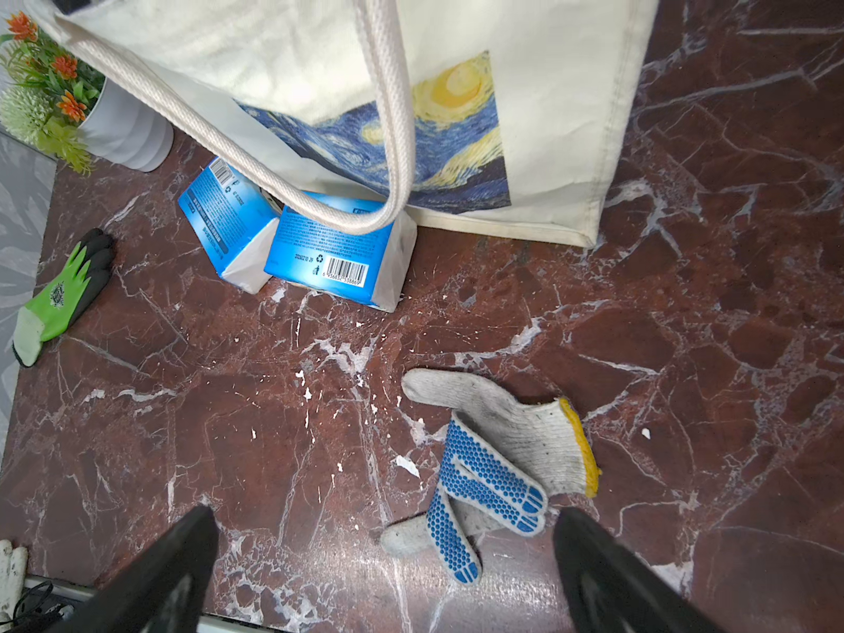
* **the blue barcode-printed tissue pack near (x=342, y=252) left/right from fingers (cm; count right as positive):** -4.0
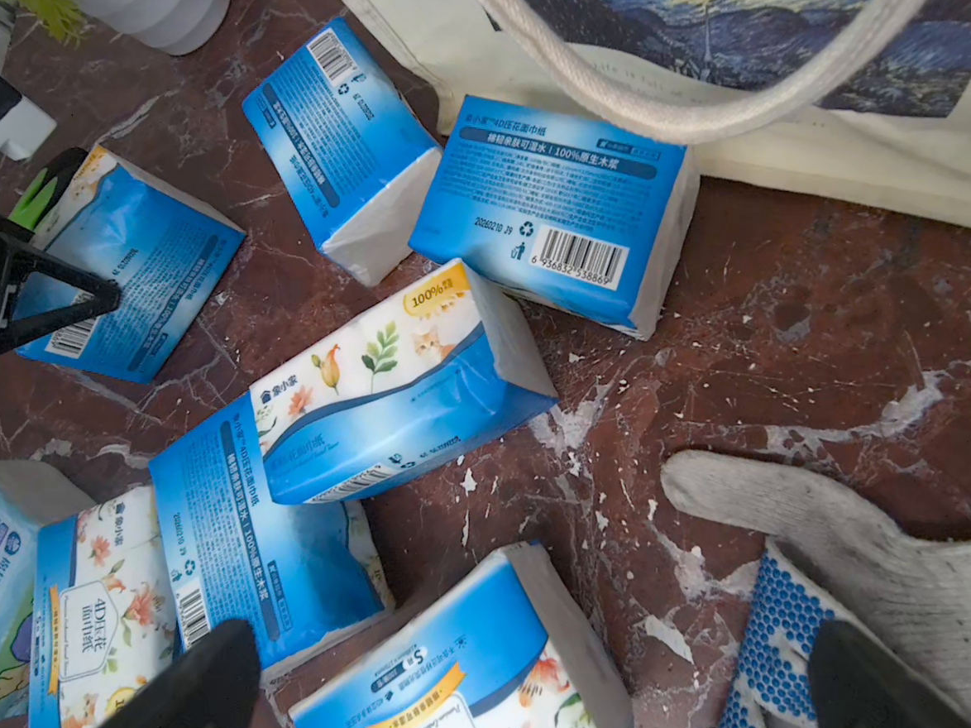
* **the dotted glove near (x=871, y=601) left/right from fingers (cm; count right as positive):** +15.3
